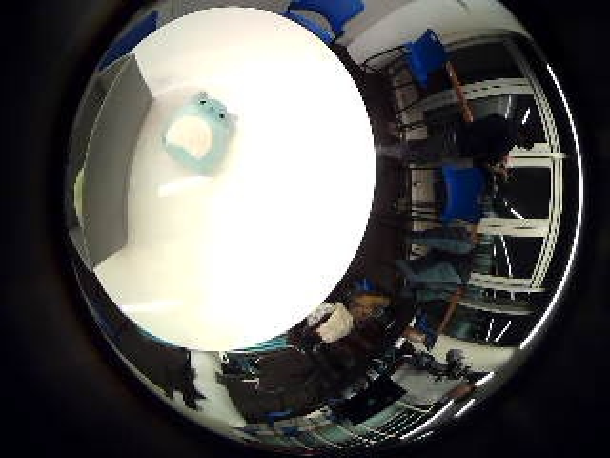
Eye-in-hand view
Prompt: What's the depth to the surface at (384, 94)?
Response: 181.6 centimeters

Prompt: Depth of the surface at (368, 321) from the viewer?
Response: 105.4 centimeters

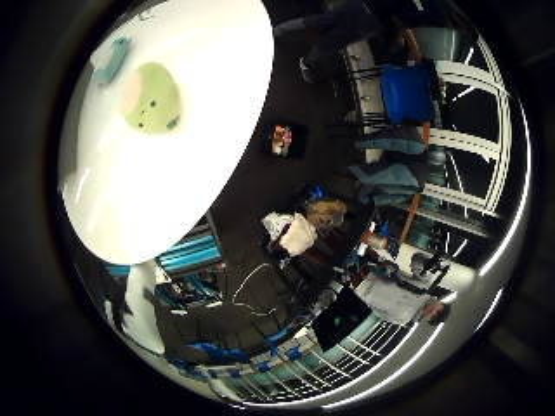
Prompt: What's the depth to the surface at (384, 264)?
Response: 72.8 centimeters

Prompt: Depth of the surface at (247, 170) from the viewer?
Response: 105.5 centimeters

